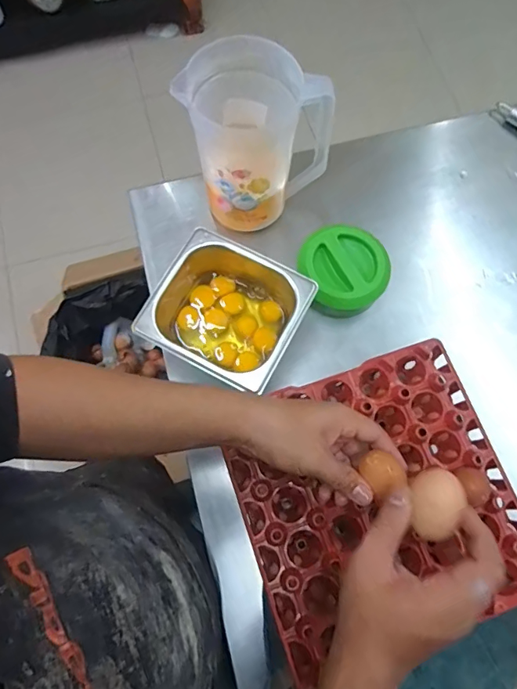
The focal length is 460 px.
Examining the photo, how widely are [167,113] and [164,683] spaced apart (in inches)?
80.78

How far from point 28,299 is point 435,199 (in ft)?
4.740

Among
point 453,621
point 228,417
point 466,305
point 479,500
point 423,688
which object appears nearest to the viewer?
point 453,621

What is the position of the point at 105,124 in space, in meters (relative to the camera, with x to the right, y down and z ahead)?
(-0.680, -0.976, 2.048)

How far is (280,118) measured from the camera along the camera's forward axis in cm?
50.1

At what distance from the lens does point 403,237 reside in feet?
2.303

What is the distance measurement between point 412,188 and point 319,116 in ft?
0.805

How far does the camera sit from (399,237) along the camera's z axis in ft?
2.305

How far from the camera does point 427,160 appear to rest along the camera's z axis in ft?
2.415

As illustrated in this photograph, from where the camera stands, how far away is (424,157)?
736mm

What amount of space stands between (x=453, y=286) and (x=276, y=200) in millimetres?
290

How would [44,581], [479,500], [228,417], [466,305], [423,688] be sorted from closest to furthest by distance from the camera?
[44,581] → [228,417] → [479,500] → [423,688] → [466,305]

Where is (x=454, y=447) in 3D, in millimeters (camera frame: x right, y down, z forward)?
(227, 119, 534)

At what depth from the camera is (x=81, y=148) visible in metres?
2.073

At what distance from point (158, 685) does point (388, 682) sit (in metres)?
0.160

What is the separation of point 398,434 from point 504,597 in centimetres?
19.0

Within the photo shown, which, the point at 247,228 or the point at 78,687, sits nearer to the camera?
the point at 78,687

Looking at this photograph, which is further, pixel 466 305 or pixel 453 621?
pixel 466 305

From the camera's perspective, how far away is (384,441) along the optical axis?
0.431 m

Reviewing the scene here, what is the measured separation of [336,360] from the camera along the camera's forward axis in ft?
2.100

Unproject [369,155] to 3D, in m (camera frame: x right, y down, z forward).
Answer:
(0.180, -0.307, 0.748)

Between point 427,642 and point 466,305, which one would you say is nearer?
point 427,642

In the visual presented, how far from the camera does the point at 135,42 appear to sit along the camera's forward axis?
6.265 ft
